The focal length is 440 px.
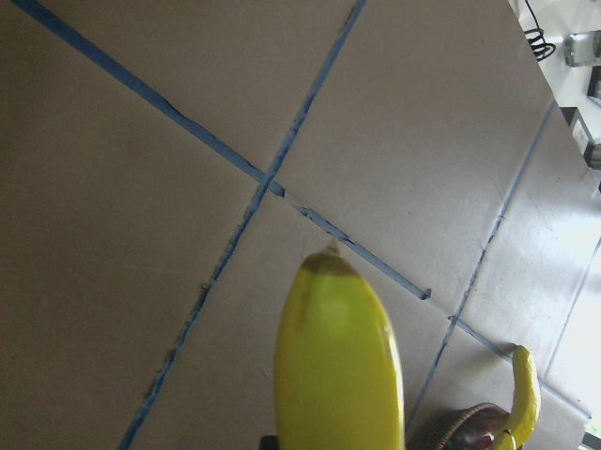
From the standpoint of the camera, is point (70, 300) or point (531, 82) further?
point (531, 82)

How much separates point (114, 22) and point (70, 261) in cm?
17.2

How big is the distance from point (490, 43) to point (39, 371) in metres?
0.617

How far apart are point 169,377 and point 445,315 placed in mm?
408

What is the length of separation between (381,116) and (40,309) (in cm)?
36.8

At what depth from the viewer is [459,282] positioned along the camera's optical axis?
63.7 centimetres

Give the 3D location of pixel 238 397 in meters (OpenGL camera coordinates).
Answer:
(-0.062, -0.168, -0.431)

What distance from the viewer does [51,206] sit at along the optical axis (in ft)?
0.993

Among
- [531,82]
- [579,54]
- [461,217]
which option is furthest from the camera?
[579,54]

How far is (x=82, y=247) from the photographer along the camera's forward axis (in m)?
0.320

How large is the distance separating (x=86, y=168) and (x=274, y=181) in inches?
6.36

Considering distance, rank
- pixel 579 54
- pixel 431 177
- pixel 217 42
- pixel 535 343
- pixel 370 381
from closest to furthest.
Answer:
1. pixel 370 381
2. pixel 217 42
3. pixel 431 177
4. pixel 535 343
5. pixel 579 54

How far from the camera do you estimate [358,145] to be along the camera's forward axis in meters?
0.466

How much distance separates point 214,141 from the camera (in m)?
0.366

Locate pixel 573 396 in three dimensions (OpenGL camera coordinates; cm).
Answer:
(64.2, -39.9, -102.5)

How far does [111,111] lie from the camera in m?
0.314

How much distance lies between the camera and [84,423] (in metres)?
0.344

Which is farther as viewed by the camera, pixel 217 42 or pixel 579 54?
pixel 579 54

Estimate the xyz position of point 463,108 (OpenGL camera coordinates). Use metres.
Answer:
(0.210, 0.154, -0.564)

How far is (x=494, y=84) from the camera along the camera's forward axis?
59.7cm

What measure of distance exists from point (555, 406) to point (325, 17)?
3.219ft

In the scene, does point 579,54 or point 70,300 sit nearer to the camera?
point 70,300

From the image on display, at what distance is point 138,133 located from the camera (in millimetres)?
329
